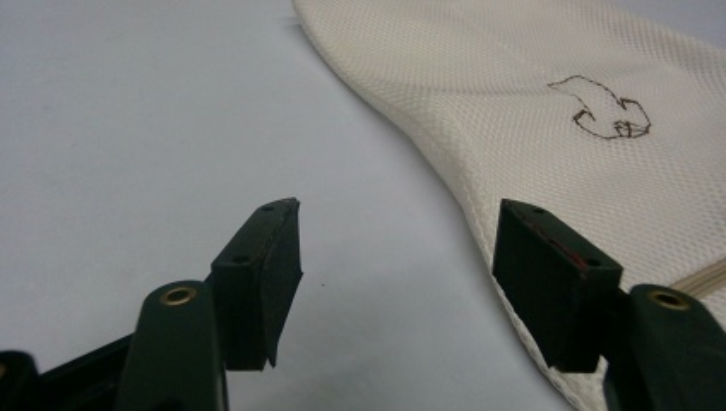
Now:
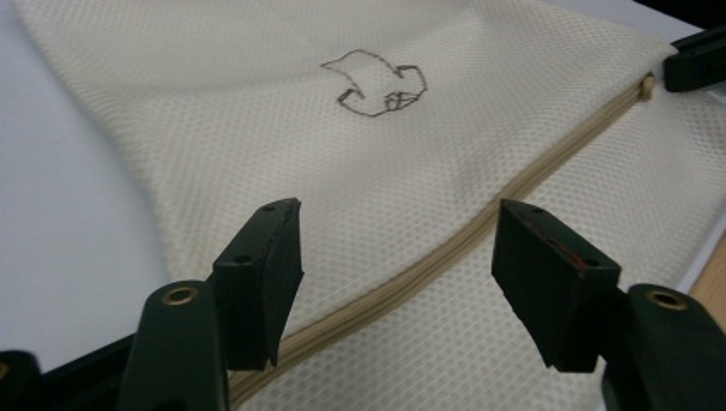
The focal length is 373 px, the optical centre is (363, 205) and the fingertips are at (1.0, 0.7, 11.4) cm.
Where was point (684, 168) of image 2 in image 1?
out of view
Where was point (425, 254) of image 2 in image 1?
[696, 270]
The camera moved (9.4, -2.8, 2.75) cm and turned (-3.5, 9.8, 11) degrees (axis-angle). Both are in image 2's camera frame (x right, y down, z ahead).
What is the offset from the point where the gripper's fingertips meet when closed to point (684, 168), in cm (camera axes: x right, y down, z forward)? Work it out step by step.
Same point in image 1: out of view, so can't triangulate
Depth by eye ≈ 21.6 cm
Right of the camera ≈ 18.8 cm
Down from the camera ≈ -2.2 cm
From the fingertips = (right, down, depth) − fingertips = (18.8, -2.2, 21.6) − (1.0, 0.7, 11.4) = (17.8, -2.9, 10.2) cm
Between the fingers? no
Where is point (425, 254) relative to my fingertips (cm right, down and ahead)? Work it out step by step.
Same point in image 1: (696, 270)
Lens distortion: small
Corrected for the turn = (696, 270) rotated by (3.5, -9.8, -11) degrees = (598, 190)
Shift in x = 598 − 425 = 173 px
Pixels from centre = 598 − 363 = 235 px
Depth = (focal length × move right − pixels from centre × move ahead) / shift = (373 × 9.4 − 235 × 2.75) / 173 = (3506.2 − 646.25) / 173 = 2859.95 / 173 = 16.5 cm
Right of the camera = (x − centre x) × depth / focal length = (425 − 363) × 16.5 / 373 = 2.7 cm
Down from the camera = (y − centre y) × depth / focal length = (254 − 205) × 16.5 / 373 = 2.2 cm
From the fingertips = (right, down, depth) − fingertips = (2.7, 2.2, 16.5) − (1.0, 0.7, 11.4) = (1.7, 1.5, 5.1) cm
Between the fingers? no
